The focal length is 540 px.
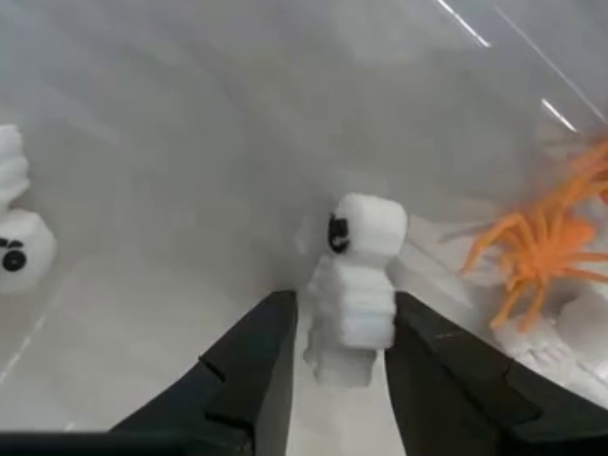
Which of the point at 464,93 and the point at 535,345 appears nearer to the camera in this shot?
the point at 464,93

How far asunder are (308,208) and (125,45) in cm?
4.2

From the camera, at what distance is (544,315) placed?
118 millimetres

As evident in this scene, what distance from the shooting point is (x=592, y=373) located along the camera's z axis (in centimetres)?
12.8

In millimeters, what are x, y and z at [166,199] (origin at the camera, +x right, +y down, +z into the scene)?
(-25, -5, 97)

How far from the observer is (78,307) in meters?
0.10

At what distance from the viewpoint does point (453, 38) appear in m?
0.09

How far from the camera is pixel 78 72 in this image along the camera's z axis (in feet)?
0.28

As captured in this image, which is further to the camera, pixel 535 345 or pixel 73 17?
pixel 535 345

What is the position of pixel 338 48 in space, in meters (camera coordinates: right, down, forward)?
(0.006, -0.030, 0.089)

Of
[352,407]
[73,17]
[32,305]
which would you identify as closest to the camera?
[73,17]

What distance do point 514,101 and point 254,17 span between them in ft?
0.16

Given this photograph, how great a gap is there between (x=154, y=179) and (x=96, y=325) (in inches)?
1.32

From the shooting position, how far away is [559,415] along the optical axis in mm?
62

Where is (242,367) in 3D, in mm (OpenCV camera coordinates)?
(-8, 19, 73)

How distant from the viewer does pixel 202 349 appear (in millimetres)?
112

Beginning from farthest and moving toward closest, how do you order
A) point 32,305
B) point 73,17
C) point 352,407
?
point 352,407 → point 32,305 → point 73,17

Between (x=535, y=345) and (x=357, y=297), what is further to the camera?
(x=535, y=345)

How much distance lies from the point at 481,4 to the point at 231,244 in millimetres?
60

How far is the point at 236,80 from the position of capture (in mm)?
90

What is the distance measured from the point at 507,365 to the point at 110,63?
7.6 centimetres

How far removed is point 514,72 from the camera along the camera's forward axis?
9.4cm

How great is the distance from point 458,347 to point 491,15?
2.15 inches
